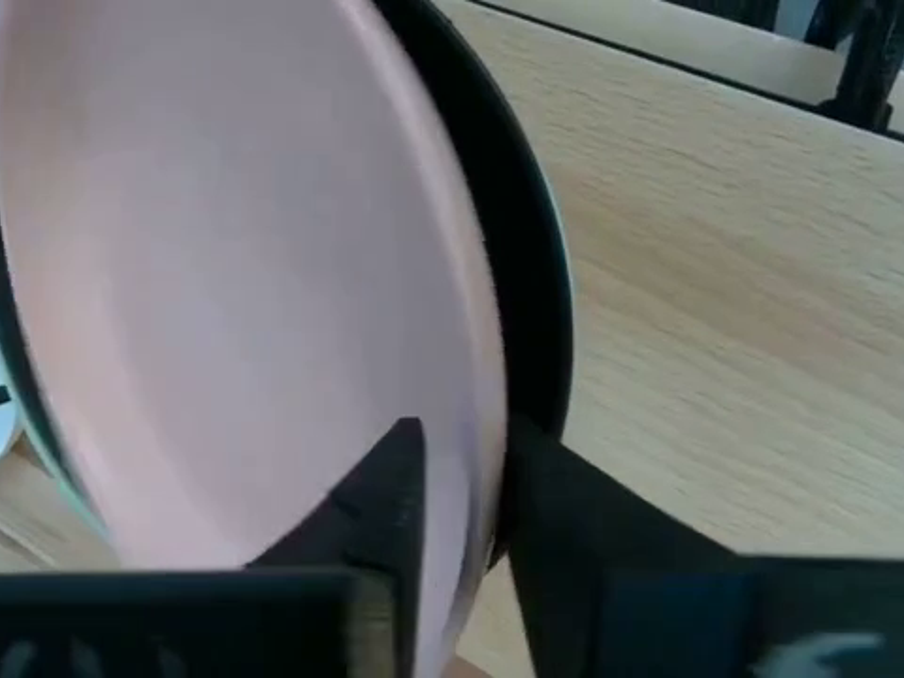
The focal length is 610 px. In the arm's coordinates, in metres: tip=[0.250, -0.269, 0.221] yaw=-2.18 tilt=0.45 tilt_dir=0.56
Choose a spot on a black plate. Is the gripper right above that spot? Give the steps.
Black plate: at (537, 300)
Going straight down, the gripper lands at: (548, 358)
Error right in the image ≈ 0.010 m
Error up in the image ≈ 0.025 m
Image right, in the arm's axes = (cos(yaw), sin(yaw)) = (cos(-2.18), sin(-2.18)) = (-0.572, -0.820)
Image up, in the arm's axes = (-sin(yaw), cos(yaw)) = (0.820, -0.572)
Move = error right × image right + error up × image up = 0.010 × (-0.572, -0.820) + 0.025 × (0.820, -0.572) = (0.015, -0.022) m
New position = tip + move = (0.250, -0.269) + (0.015, -0.022) = (0.265, -0.291) m
Distance to move = √(0.015² + (-0.022)²) = 0.027 m
Lined up (within 0.02 m)? 0.027 ≥ 0.02, so no
